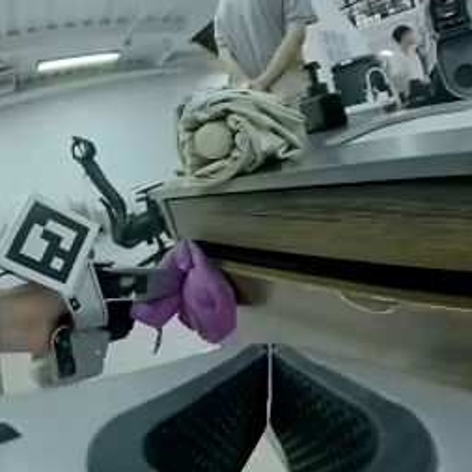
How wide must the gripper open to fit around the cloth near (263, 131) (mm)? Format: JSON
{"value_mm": 65}
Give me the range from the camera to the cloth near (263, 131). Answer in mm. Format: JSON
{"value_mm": 215}
